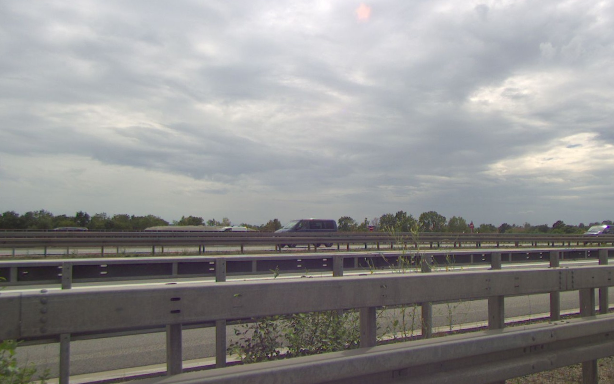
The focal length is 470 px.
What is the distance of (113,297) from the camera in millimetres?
8446

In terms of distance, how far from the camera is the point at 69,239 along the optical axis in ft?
59.4

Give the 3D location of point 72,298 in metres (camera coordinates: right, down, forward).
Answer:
(-4.17, 1.81, 8.29)

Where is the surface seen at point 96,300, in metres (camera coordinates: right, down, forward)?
(-3.66, 1.82, 8.10)

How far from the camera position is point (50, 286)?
3.65 meters

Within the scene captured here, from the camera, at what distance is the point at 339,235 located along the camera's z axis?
2432cm

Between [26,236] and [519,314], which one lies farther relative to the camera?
[26,236]

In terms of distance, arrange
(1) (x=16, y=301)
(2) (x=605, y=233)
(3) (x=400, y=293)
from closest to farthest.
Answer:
(3) (x=400, y=293), (1) (x=16, y=301), (2) (x=605, y=233)

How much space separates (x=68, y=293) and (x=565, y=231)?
116ft

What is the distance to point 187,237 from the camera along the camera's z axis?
20.3 m

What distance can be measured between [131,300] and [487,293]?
627cm

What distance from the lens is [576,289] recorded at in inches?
175

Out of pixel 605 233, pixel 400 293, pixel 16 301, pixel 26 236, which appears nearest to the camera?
pixel 400 293

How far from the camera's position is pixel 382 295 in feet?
9.75

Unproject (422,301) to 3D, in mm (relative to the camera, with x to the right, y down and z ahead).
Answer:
(897, 816, 3603)

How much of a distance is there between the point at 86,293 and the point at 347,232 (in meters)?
20.5

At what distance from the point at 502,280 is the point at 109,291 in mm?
7648

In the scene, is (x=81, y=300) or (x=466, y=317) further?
(x=81, y=300)

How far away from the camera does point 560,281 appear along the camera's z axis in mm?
3962

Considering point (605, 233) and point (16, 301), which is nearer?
point (16, 301)

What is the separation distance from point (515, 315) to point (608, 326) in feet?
10.9

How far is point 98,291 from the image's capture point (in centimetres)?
887

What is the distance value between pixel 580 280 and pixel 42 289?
15.0 feet
